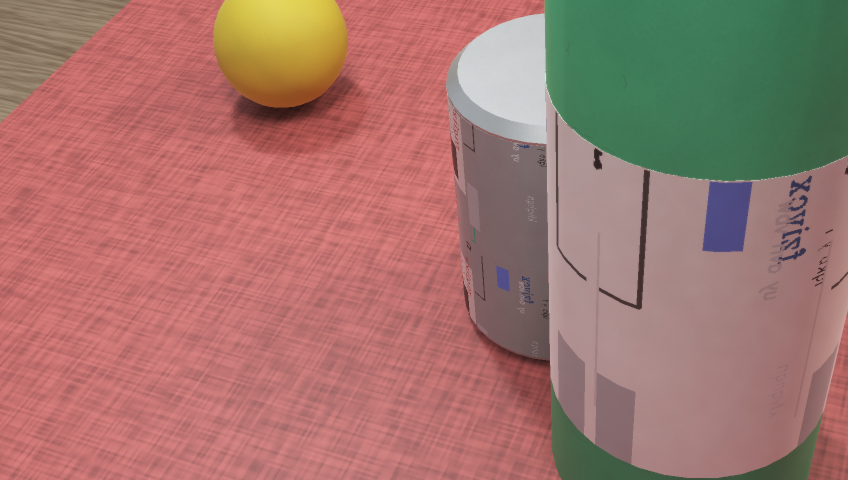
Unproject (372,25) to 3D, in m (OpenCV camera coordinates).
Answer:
(-0.028, -0.115, 0.619)

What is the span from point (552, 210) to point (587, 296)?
0.026 meters

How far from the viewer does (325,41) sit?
0.534 metres

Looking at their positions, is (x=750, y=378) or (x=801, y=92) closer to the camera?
(x=801, y=92)

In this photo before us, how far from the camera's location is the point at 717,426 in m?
0.327

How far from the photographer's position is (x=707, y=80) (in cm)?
24.9

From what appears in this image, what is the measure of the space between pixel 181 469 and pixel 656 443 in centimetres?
17.3

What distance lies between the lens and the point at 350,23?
622 mm

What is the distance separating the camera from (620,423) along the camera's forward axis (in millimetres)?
340

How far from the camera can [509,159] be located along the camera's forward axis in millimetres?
370

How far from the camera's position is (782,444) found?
0.342 meters

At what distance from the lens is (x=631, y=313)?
307mm

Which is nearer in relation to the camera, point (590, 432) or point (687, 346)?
point (687, 346)

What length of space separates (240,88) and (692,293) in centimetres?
30.8

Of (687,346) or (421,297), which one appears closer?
(687,346)

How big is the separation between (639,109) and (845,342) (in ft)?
0.689

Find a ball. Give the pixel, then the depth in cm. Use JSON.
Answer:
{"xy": [280, 48], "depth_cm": 52.5}

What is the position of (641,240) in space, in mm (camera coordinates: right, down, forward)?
(54, 0, 288)
